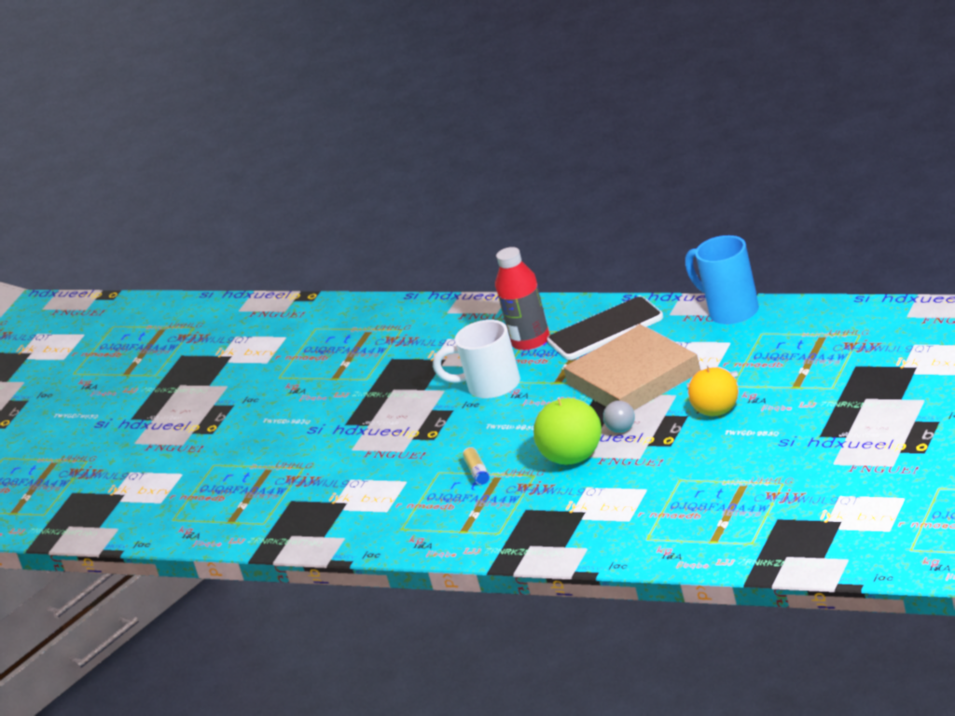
Question: Please compute the straight-line distance between the phone at (x=603, y=327) and the mug at (x=725, y=279). Answer in m. Round it. Return JSON.
Answer: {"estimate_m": 0.2}

Question: Check whether the distance from the camera to the box at (x=632, y=368) is below 2.8 meters. Return JSON.
Answer: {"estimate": false}

Question: the depth at the battery at (x=476, y=466)? Answer in m. Round it. Return JSON.
Answer: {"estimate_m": 4.1}

Question: camera to the mug at (x=725, y=279) distance pls
Answer in m. Round it. Return JSON.
Answer: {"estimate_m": 4.2}

Question: Tell me the distance from the viewpoint to the phone at (x=603, y=327). Answer in m. Round it. Return JSON.
Answer: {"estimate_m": 4.3}

Question: Figure out whether the point at (x=639, y=281) or the point at (x=631, y=367) is nearer the camera. Return JSON.
Answer: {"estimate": "point at (x=631, y=367)"}

Question: Q: distance between the point at (x=639, y=281) and the box at (x=632, y=368)? Answer in m. Round it. Return JSON.
Answer: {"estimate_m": 2.0}

